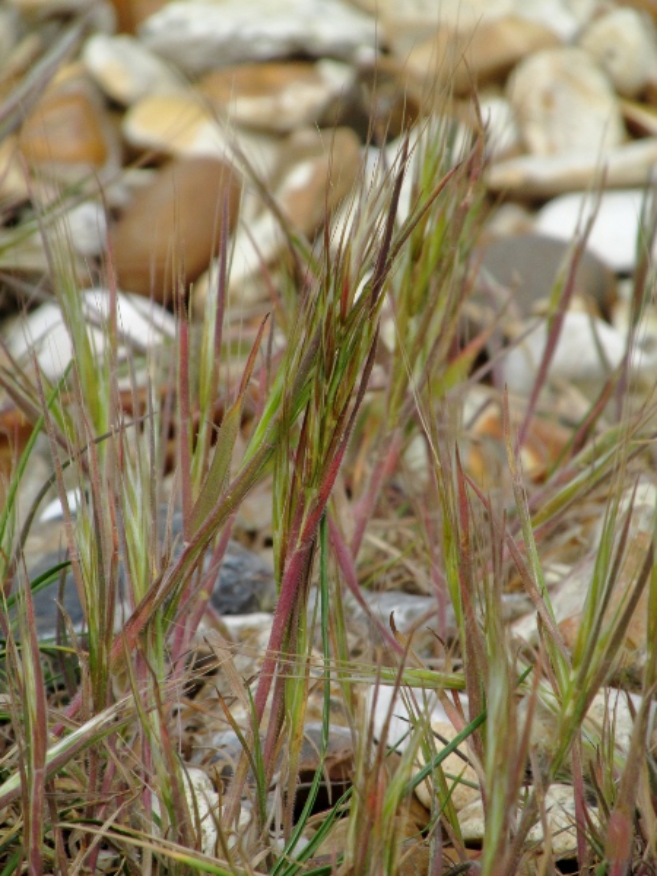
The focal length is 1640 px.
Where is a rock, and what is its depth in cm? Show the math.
Location: (224, 599)
Edge pixels: (31, 578), (273, 587)
Size in the image = √((273 − 31)² + (587 − 578)²) = 242 px
Real size ≈ 4.6 cm
Depth = focal length × real size / size in the image = 1640 × 4.6 / 242 = 31.2 cm
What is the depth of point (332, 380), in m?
0.214
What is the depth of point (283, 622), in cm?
22.0
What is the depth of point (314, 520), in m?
0.216
